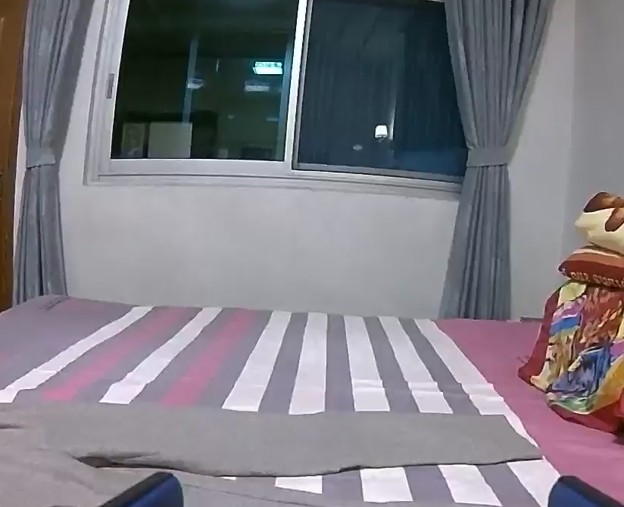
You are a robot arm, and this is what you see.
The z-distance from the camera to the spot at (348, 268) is 2.36 m.
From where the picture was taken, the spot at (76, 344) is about 1.18 m away.
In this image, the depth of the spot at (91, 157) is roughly 2.28 m.
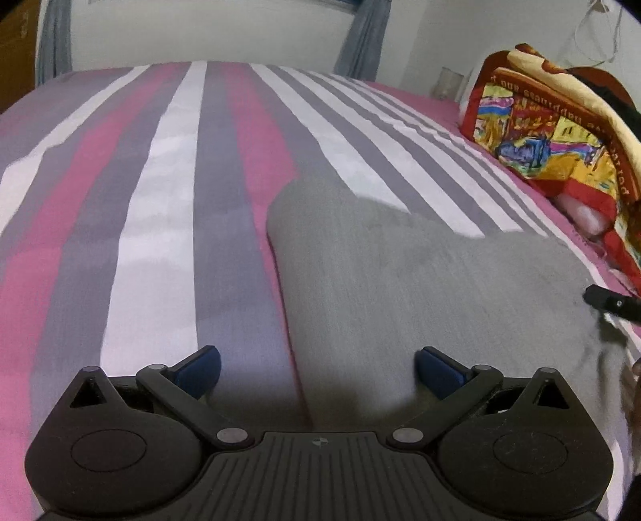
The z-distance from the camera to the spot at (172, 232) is 0.19 m.
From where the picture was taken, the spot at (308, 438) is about 0.06 m away.
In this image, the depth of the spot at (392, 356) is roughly 0.14 m.
